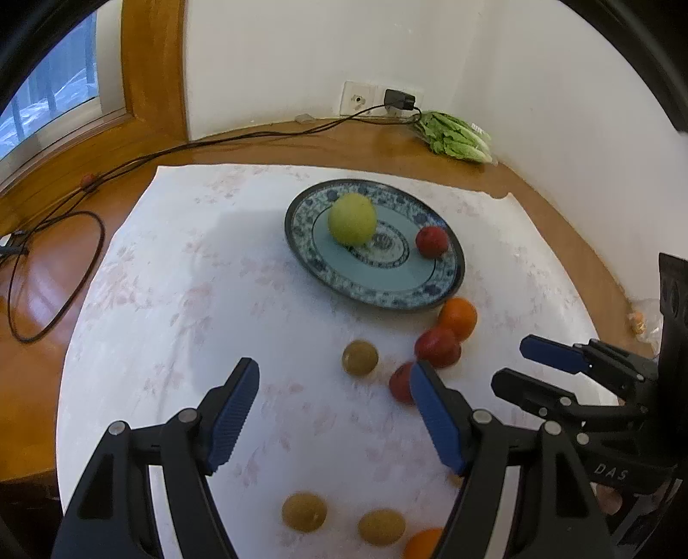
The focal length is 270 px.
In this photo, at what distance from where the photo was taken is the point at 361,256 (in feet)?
0.765

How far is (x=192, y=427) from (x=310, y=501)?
85mm

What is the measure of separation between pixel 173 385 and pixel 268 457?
0.078 meters

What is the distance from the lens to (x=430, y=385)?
93 mm

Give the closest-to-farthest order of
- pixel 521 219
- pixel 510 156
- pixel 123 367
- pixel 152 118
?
1. pixel 123 367
2. pixel 152 118
3. pixel 521 219
4. pixel 510 156

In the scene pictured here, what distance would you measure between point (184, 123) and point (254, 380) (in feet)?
1.458

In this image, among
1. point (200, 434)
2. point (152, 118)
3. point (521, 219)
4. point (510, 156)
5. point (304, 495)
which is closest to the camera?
point (200, 434)

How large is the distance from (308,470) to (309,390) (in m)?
0.053

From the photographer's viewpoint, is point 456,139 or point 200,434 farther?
point 456,139

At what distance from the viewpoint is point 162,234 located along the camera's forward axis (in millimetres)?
218

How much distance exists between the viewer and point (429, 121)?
18.25 inches

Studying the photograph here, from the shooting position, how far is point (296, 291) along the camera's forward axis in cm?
20.4

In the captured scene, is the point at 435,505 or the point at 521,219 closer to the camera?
the point at 435,505

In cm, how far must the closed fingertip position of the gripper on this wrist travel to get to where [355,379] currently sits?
5.0

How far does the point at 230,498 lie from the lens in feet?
0.365

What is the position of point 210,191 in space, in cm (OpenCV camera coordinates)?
(-14.3, -12.0, 26.9)

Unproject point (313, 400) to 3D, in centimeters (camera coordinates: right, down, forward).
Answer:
(-1.2, 6.8, 15.8)

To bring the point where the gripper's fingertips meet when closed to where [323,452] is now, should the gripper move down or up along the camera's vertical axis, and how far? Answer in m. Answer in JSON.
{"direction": "down", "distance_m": 0.062}

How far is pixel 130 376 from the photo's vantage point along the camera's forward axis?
13.9 cm

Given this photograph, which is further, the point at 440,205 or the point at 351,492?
the point at 440,205

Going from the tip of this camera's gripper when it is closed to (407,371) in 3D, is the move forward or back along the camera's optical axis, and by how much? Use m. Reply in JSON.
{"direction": "forward", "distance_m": 0.023}

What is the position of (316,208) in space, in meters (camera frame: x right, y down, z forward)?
(-0.016, -0.086, 0.256)

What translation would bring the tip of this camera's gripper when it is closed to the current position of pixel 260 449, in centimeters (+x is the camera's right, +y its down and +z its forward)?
(-4.3, 5.9, 0.3)

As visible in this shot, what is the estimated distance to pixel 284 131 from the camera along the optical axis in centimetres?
41.5

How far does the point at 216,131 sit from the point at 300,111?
7.01 inches

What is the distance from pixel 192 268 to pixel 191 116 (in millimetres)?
335

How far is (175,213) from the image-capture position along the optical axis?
238mm
